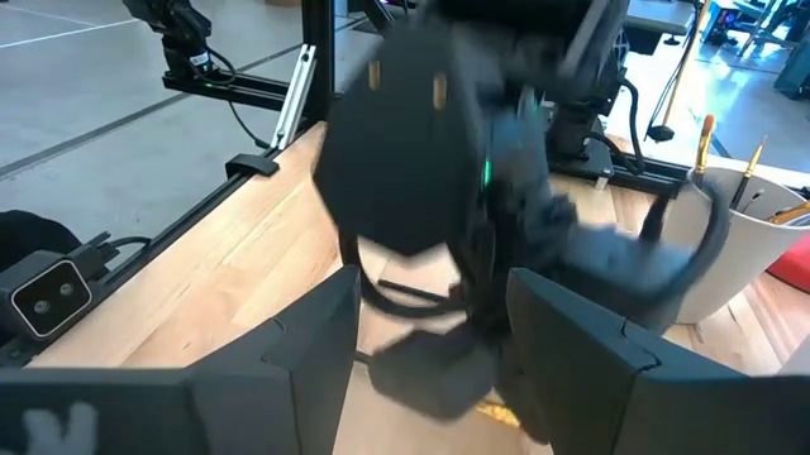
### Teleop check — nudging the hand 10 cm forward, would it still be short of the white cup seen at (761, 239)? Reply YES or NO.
YES.

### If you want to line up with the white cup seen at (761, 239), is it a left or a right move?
Right.

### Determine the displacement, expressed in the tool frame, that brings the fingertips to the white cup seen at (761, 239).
24.2 cm to the right; 5.0 cm down; 17.0 cm forward.

